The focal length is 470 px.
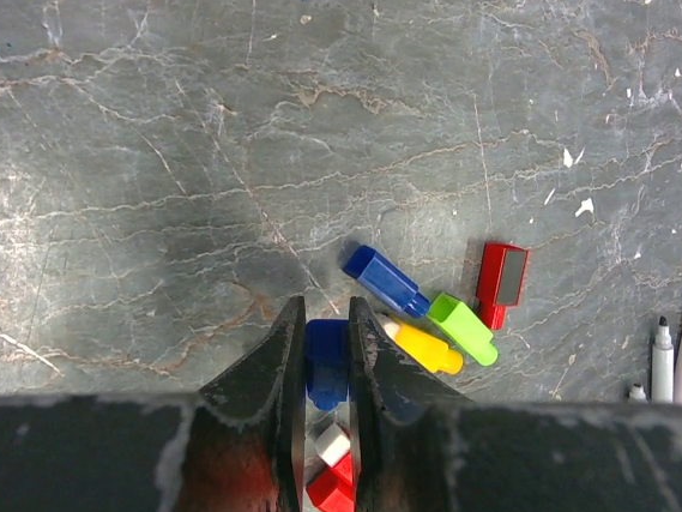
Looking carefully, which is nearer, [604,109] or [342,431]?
[342,431]

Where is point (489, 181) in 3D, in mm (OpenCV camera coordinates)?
(58, -29, 182)

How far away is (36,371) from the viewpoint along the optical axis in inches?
5.30

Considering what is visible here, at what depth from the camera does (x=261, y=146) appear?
14.5 centimetres

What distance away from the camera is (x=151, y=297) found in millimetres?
142

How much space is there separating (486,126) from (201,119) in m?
0.104

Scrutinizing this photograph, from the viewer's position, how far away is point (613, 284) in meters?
0.223

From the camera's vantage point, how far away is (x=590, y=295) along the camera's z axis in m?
0.218

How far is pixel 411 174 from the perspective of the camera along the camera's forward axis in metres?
0.168

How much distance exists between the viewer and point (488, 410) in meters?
0.034

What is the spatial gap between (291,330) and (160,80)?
0.262 feet

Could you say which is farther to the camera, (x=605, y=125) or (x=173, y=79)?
(x=605, y=125)

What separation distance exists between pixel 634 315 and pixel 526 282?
78 millimetres

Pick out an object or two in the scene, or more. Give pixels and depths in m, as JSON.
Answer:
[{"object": "blue cap", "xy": [326, 368], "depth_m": 0.129}, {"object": "green cap", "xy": [464, 327], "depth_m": 0.176}, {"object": "red cap", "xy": [501, 281], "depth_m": 0.179}, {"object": "yellow cap", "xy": [423, 345], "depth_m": 0.171}]

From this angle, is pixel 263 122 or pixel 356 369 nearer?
pixel 356 369

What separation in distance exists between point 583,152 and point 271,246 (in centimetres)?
13.9

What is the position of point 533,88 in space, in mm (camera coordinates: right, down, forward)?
(75, -65, 180)

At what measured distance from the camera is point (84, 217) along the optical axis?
0.130m
